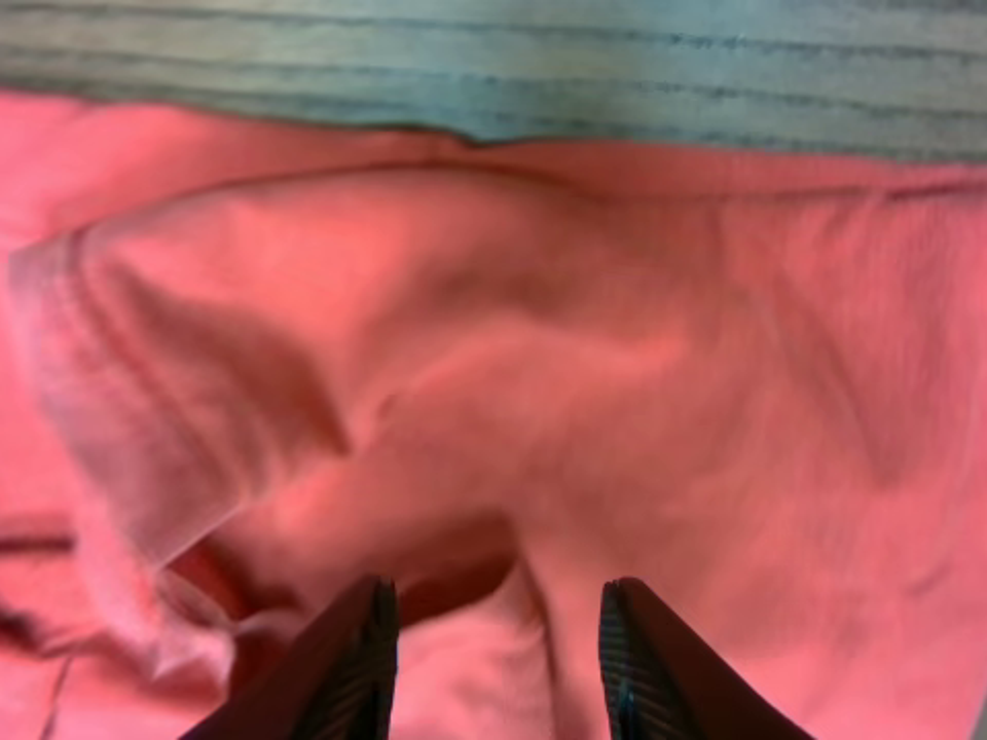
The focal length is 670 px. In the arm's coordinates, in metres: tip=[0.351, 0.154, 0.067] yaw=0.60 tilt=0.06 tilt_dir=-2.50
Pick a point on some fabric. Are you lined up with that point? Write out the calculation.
Fabric: at (266, 358)
Spot straight below the gripper: (511, 415)
Gap right in the picture ≈ -0.054 m
Gap up in the picture ≈ 0.013 m
Picture right, in the arm's axes = (cos(yaw), sin(yaw)) = (cos(0.60), sin(0.60)) = (0.825, 0.565)
Picture up, in the arm's axes = (-sin(yaw), cos(yaw)) = (-0.565, 0.825)
Move = gap right · picture right + gap up · picture up = -0.054 · (0.825, 0.565) + 0.013 · (-0.565, 0.825) = (-0.052, -0.020) m
Target = tip + move = (0.351, 0.154) + (-0.052, -0.020) = (0.299, 0.134) m
Distance to move = √((-0.052)² + (-0.020)²) = 0.056 m
Lined up (within 0.02 m)? 0.056 ≥ 0.02, so no
